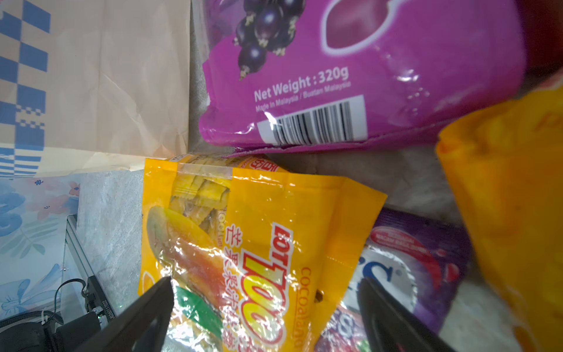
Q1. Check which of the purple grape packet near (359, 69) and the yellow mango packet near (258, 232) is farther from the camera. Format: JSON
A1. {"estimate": "yellow mango packet"}

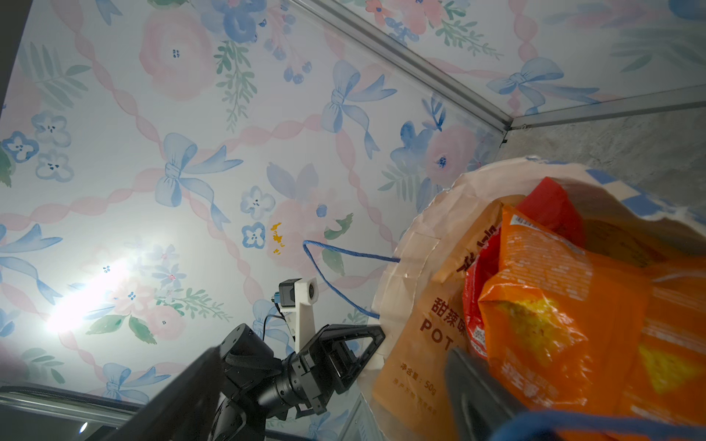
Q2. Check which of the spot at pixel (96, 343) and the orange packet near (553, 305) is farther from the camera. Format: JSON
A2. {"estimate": "spot at pixel (96, 343)"}

